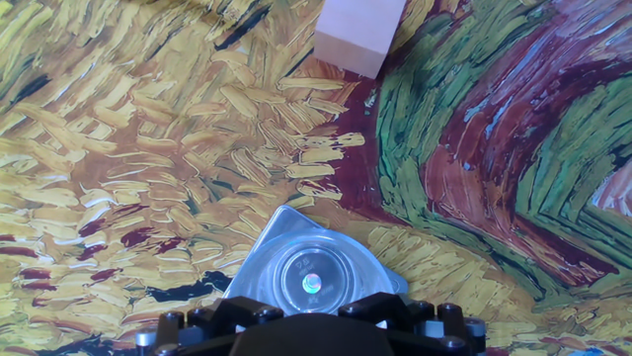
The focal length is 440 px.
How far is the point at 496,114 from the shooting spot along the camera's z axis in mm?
393

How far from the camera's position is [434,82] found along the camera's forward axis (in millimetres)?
396

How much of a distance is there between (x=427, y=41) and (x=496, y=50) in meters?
0.06

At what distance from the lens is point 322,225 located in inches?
15.10

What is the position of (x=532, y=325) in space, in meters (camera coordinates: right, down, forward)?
(0.180, 0.127, 0.377)

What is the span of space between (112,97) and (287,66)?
0.16 m

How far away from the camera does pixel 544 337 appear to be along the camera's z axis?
37.6 centimetres

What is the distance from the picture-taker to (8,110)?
1.283 feet

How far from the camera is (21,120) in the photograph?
0.39 meters

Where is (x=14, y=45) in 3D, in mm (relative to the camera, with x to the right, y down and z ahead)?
(-270, -113, 396)

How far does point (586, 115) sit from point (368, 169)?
198 millimetres

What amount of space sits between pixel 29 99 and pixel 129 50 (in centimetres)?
9.7

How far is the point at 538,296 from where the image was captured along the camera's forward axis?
0.38 m

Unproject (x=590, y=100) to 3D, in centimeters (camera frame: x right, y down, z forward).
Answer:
(23.9, -6.5, 39.6)

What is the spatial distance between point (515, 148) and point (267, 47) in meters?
0.24

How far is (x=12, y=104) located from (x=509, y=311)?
464 millimetres

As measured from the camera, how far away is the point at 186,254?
0.38m

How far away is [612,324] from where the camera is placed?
0.38 m
